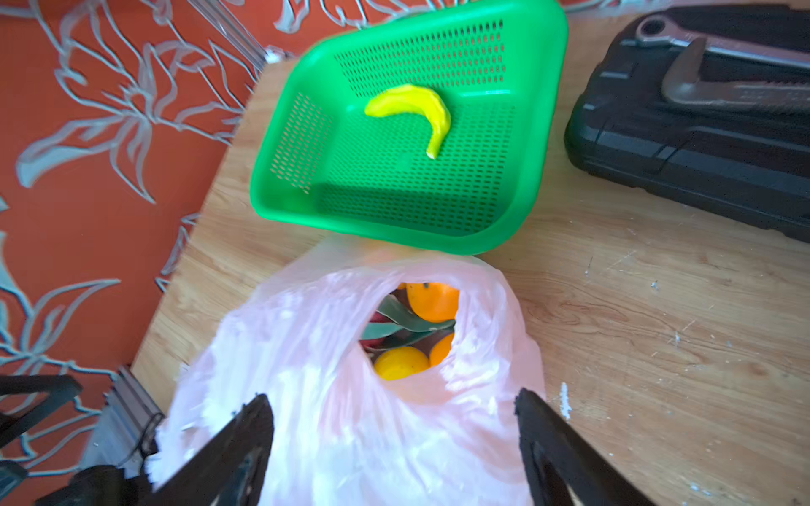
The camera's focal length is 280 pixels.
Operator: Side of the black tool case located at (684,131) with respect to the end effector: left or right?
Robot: right
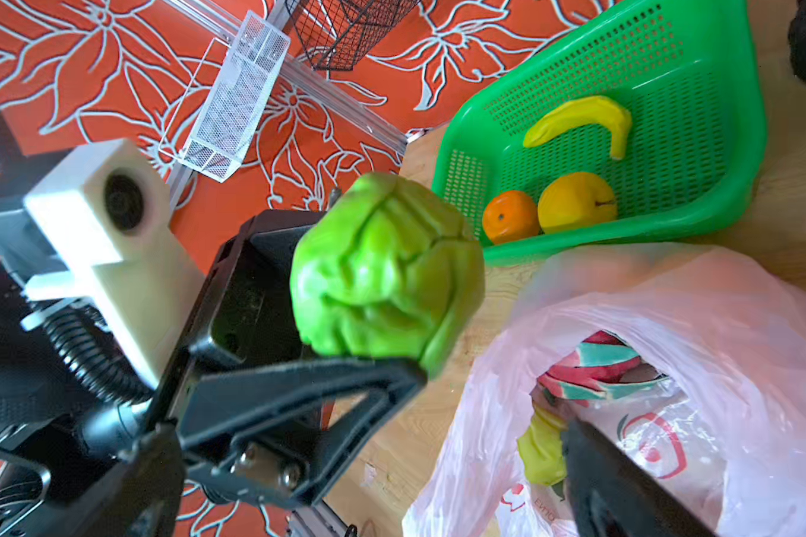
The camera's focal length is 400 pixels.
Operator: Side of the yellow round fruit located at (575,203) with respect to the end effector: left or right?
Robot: right
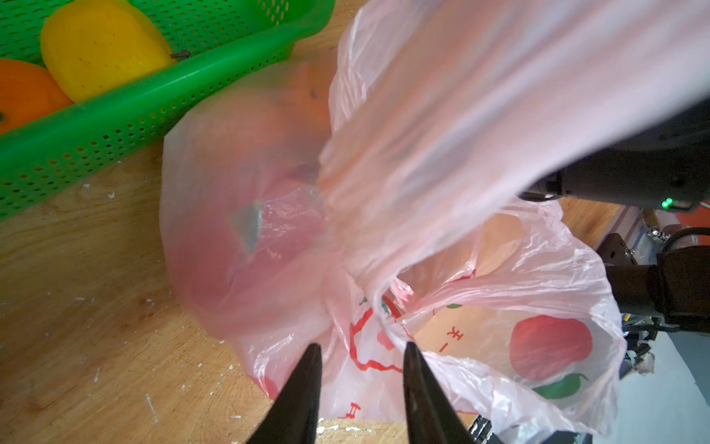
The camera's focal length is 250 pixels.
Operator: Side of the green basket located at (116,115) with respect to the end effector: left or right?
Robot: left
